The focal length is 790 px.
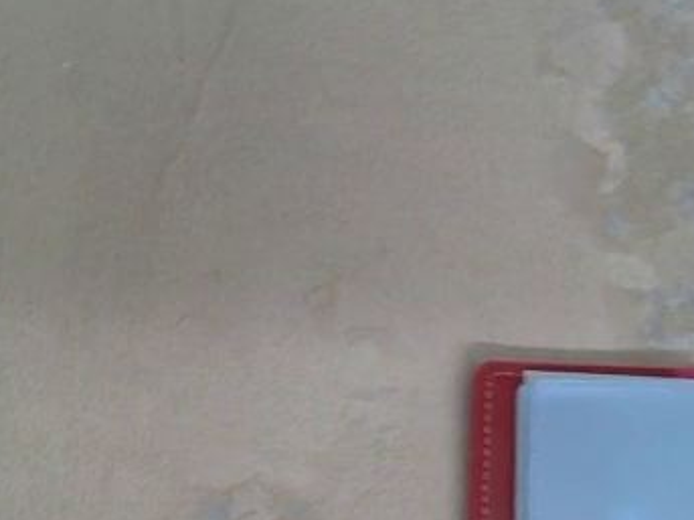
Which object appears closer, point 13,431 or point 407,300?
point 13,431

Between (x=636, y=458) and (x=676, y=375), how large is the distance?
28mm

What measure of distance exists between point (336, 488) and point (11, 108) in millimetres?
128

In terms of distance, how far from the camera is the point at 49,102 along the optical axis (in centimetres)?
20.2

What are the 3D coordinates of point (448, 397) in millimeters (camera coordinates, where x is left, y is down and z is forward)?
(-27, 37, 209)

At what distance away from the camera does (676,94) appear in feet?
0.773

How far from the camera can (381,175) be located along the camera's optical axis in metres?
0.215

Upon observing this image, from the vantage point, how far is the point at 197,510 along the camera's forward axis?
0.630ft

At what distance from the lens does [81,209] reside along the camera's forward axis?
0.653 feet

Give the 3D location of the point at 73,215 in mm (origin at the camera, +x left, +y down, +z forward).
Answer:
(70, -11, 199)

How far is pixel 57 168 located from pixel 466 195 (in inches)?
4.25

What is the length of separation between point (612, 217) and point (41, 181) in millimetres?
154

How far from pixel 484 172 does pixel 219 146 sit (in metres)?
0.072

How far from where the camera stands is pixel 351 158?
21.4cm

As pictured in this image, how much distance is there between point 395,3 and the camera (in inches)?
8.83

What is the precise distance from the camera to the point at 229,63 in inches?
8.37

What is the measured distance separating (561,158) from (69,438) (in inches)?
5.96

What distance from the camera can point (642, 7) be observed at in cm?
23.8

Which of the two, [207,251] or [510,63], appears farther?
[510,63]

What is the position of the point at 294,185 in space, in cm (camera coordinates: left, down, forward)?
(1.4, -1.9, 21.0)
